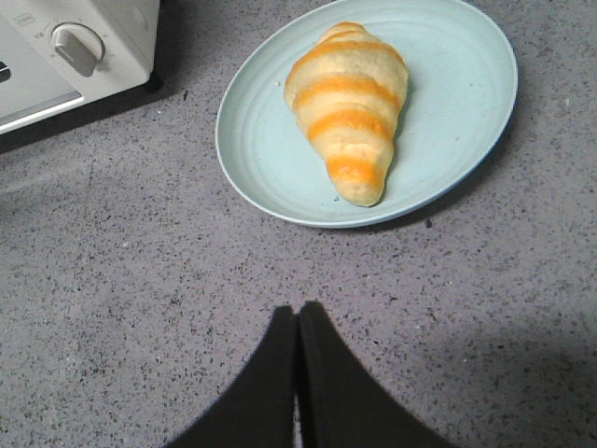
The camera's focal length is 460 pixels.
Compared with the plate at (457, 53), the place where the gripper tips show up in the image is lower.
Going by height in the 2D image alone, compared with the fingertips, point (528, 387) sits lower.
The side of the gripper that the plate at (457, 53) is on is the right.
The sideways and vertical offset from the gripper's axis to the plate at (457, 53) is 11 cm right and 6 cm up.
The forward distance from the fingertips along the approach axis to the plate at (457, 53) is 24 cm.
